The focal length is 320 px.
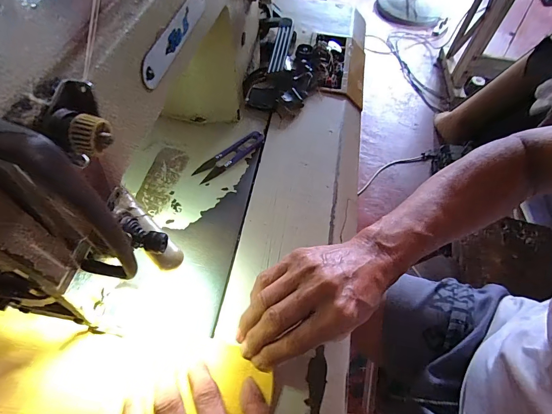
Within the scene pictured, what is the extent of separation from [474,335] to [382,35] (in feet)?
6.762

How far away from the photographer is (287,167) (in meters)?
0.388

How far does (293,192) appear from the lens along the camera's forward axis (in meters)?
0.369

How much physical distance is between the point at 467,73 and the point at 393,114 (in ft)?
1.358

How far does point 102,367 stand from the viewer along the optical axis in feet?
0.847

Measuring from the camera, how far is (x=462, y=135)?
57.72 inches

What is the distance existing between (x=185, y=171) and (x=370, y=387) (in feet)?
1.466

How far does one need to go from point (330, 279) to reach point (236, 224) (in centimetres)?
13.6

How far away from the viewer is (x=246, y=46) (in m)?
0.406

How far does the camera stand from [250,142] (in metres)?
0.401

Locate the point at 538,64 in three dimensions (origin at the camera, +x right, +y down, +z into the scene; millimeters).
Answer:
(795, -431, 980)

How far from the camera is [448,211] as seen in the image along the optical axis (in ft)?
1.044

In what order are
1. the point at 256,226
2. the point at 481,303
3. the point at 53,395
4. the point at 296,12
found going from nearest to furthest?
the point at 53,395 < the point at 256,226 < the point at 481,303 < the point at 296,12

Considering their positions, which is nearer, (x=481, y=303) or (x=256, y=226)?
(x=256, y=226)

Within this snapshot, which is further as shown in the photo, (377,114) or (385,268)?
(377,114)

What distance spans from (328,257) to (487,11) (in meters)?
1.858

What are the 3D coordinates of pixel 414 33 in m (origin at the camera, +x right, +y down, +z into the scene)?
(0.890, -1.120, 2.081)

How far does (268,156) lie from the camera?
394mm

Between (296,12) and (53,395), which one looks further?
(296,12)

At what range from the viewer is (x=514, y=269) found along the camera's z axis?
663 millimetres

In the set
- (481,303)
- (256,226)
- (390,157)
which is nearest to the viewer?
(256,226)

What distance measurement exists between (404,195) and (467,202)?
3.606ft

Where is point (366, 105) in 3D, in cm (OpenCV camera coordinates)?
(46.8, -52.9, 167.9)
